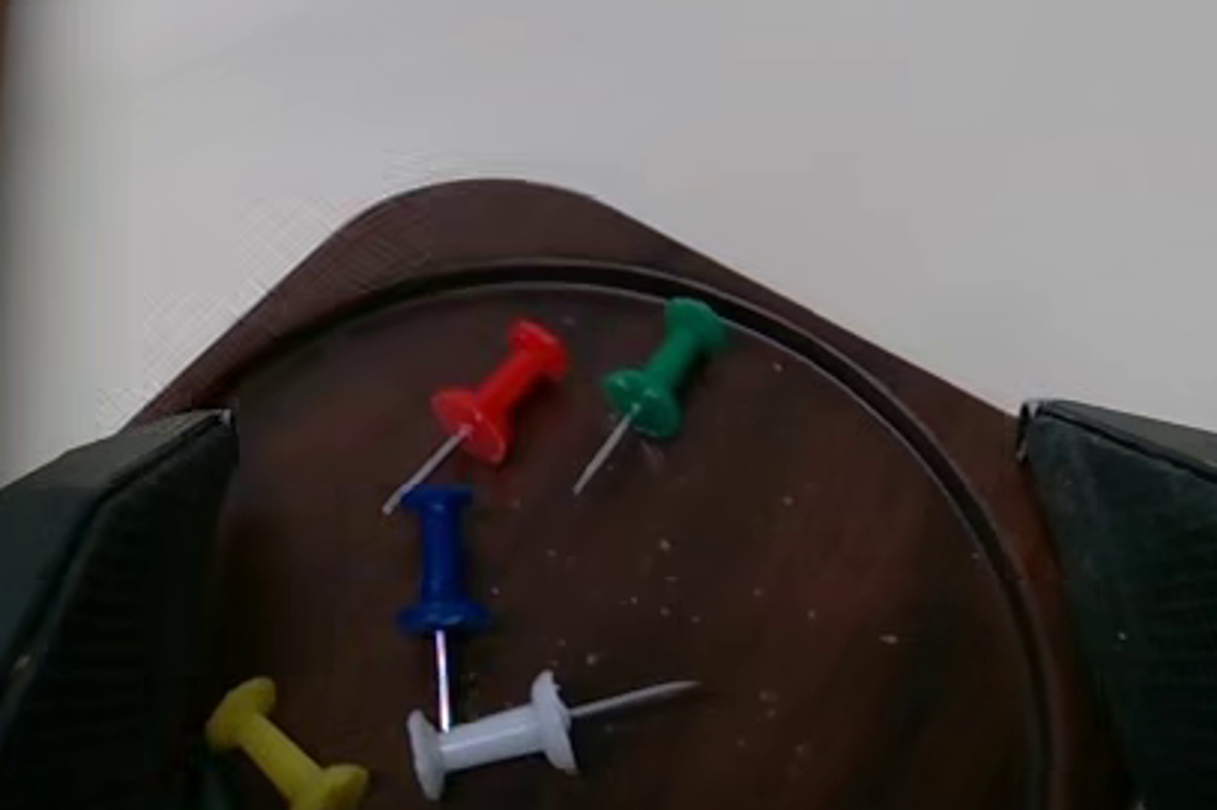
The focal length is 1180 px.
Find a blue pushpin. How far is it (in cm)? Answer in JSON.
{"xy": [444, 611], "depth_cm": 10.5}
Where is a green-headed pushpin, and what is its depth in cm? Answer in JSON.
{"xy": [641, 393], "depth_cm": 11.5}
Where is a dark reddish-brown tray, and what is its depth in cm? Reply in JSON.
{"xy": [829, 557], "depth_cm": 10.7}
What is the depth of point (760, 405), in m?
0.116
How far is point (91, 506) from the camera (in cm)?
7.4
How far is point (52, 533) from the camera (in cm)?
7.1
